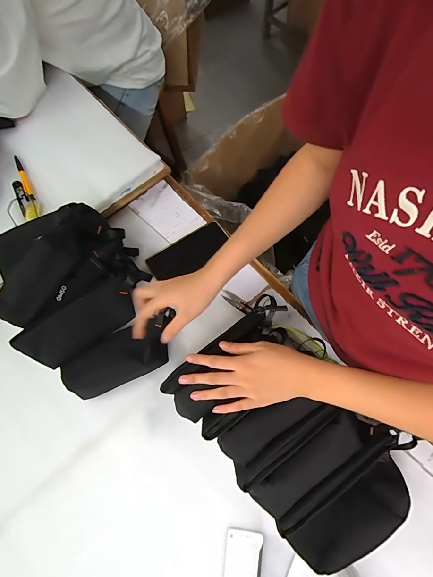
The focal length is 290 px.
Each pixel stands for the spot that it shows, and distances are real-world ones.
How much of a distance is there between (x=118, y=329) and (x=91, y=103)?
0.528m

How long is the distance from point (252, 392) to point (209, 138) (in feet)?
5.194

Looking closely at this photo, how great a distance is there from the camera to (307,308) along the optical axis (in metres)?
0.499

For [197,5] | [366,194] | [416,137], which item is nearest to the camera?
[416,137]

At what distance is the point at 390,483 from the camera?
1.326 ft

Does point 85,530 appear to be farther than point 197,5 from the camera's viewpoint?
No

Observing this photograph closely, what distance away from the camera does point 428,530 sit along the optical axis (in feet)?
1.375

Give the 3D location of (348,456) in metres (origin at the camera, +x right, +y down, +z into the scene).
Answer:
(0.175, 0.223, 0.386)

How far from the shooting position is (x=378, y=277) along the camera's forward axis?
24.2cm

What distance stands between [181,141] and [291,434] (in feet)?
5.658

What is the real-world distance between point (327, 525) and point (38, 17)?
1.038 metres

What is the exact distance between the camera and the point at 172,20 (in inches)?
38.70

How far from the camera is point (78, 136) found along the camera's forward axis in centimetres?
62.4

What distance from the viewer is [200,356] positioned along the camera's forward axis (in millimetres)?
421

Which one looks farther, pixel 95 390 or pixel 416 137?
pixel 95 390

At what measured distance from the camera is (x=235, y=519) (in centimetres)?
44.0

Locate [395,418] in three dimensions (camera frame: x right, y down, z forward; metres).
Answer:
(0.190, 0.138, 0.308)

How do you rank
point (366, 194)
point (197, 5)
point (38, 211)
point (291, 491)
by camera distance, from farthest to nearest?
point (197, 5)
point (38, 211)
point (291, 491)
point (366, 194)

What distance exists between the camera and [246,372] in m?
0.385

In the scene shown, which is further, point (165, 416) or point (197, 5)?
point (197, 5)

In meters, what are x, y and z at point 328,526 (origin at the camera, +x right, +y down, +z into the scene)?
(0.155, 0.328, 0.400)

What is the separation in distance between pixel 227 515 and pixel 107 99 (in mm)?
978

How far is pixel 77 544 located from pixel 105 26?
1.049 metres
